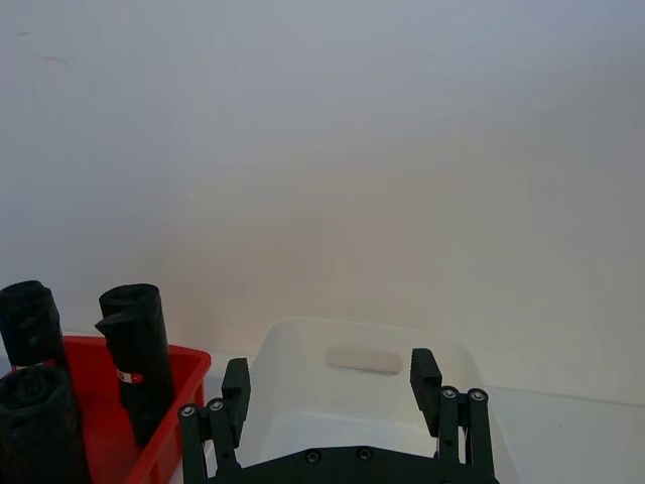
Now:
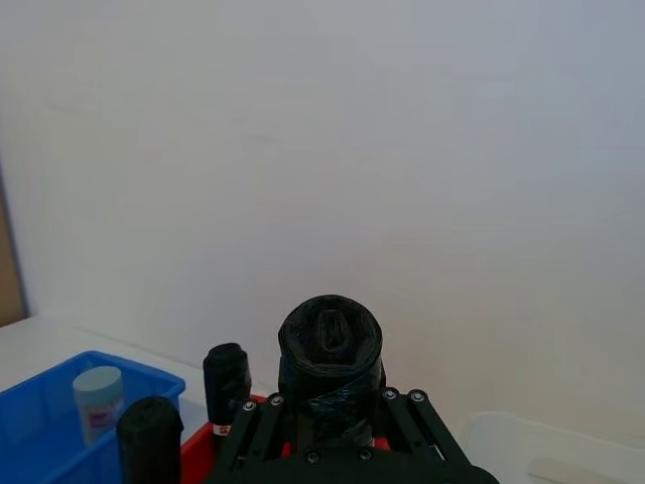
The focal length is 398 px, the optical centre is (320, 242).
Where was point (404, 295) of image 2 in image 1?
[222, 224]
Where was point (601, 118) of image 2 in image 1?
[371, 57]
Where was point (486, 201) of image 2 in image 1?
[286, 131]
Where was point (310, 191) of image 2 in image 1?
[118, 121]
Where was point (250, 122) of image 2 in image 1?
[36, 39]
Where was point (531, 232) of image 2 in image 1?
[325, 159]
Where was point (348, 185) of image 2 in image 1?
[157, 115]
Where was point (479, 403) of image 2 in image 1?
[295, 314]
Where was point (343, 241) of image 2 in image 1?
[158, 174]
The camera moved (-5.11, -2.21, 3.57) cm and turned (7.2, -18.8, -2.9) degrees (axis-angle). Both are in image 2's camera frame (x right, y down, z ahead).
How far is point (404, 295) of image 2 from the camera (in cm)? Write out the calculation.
Match in image 1: (222, 224)
Lens distortion: small
Without the rotation = (222, 224) rotated by (-7.2, 18.8, 2.9) degrees = (354, 273)
Parallax in x = 354 − 404 = -50 px
Pixels from centre = 354 − 320 = 34 px
Depth = (focal length × move right − pixels from centre × move ahead) / parallax = (398 × (-5.11) − 34 × 3.57) / (-50) = (-2033.78 − 121.38) / (-50) = -2155.16 / (-50) = 43.1 cm
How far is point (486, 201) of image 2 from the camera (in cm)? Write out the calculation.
Match in image 1: (286, 131)
Lens distortion: small
Without the rotation = (286, 131) rotated by (-7.2, 18.8, 2.9) degrees = (422, 183)
Parallax in x = 422 − 486 = -64 px
Pixels from centre = 422 − 320 = 102 px
Depth = (focal length × move right − pixels from centre × move ahead) / parallax = (398 × (-5.11) − 102 × 3.57) / (-64) = (-2033.78 − 364.14) / (-64) = -2397.92 / (-64) = 37.5 cm
